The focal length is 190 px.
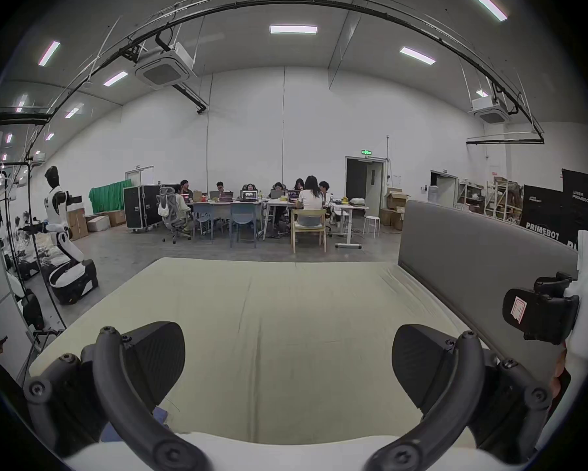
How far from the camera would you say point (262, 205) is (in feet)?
12.80

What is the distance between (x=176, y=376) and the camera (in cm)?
8.0

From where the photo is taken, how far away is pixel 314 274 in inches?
46.94

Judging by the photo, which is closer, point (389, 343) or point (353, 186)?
point (389, 343)

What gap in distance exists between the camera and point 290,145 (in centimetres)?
547.1

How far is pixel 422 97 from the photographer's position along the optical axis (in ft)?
16.13

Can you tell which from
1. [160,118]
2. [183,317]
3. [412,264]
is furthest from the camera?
[160,118]

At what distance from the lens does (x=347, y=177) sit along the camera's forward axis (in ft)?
21.35

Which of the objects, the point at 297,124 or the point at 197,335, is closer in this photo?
the point at 197,335

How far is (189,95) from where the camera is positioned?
3.71 m

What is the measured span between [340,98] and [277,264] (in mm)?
6357

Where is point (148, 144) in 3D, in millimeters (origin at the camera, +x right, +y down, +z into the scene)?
(-5546, -3480, 5117)

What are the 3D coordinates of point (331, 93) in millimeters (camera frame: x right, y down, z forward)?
(1286, -4802, 5030)

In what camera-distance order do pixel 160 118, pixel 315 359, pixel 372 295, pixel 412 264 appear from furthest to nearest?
pixel 160 118 > pixel 412 264 > pixel 372 295 > pixel 315 359

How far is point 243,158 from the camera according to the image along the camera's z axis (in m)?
5.51

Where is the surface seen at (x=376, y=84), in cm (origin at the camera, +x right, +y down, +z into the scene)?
(305.4, -554.0, 488.3)

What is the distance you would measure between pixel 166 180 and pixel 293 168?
4.62 meters

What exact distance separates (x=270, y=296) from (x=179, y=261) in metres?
0.88

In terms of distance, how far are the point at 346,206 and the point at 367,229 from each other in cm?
210.7

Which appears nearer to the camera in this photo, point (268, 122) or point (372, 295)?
point (372, 295)

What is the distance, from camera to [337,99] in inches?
200.57

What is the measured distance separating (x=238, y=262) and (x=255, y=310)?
0.62m

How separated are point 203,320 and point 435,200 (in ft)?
17.14
